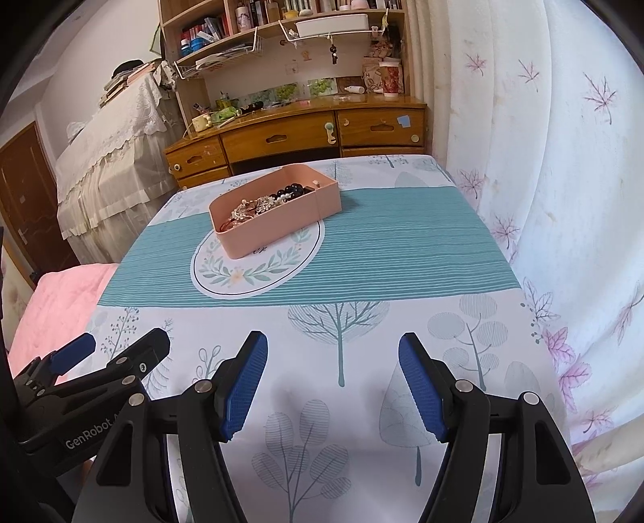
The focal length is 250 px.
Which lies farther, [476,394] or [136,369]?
[136,369]

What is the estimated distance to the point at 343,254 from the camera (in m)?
0.293

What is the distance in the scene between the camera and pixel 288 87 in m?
1.095

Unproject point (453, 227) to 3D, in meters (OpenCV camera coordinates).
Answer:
(0.165, -0.068, 0.304)

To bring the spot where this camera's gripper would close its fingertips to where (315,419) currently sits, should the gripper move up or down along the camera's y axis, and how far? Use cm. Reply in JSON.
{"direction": "down", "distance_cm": 7.6}

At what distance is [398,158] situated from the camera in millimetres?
482

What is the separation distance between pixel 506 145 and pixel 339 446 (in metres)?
0.543

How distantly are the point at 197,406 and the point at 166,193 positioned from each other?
1.394 metres

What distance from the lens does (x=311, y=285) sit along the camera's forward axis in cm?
26.6

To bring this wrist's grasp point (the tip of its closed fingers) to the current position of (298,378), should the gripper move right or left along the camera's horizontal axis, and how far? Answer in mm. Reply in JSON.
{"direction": "left", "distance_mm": 30}

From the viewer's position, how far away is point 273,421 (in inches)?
6.78

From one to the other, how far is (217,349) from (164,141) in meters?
1.320

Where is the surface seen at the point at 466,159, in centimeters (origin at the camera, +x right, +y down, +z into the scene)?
(36.2, -31.9, 54.4)

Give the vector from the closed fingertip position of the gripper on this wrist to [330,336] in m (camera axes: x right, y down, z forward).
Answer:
(-0.003, 0.018, 0.092)

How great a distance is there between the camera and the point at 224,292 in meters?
0.278

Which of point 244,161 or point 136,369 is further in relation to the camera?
point 244,161

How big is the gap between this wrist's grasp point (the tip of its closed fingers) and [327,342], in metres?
0.091

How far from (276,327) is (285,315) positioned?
0.016m

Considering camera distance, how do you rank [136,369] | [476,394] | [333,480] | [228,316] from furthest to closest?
[228,316]
[333,480]
[136,369]
[476,394]

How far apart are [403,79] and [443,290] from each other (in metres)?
1.106

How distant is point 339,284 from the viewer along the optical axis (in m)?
0.262

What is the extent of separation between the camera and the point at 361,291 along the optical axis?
253 mm

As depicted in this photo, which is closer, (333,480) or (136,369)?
(136,369)

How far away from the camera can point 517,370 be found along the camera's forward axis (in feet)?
0.539

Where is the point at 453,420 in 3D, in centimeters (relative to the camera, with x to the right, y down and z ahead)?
(3.9, 4.6, 6.2)

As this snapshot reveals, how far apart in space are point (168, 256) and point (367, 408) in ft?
1.252

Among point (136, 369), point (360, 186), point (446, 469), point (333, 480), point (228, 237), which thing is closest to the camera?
point (446, 469)
